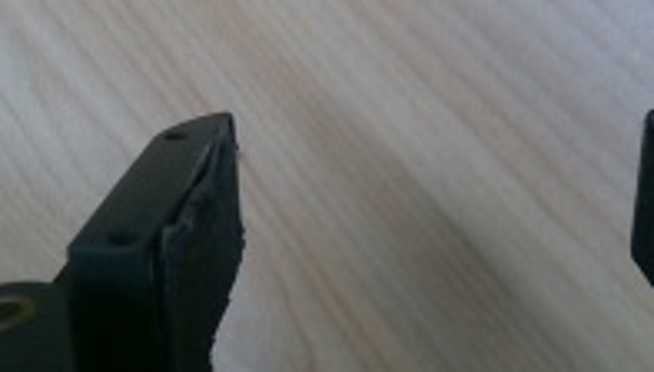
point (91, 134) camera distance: 6 in
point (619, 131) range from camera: 5 in
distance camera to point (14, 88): 6 in
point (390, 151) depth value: 5 in
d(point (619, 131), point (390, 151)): 2 in
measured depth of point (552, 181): 5 in
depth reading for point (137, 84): 6 in
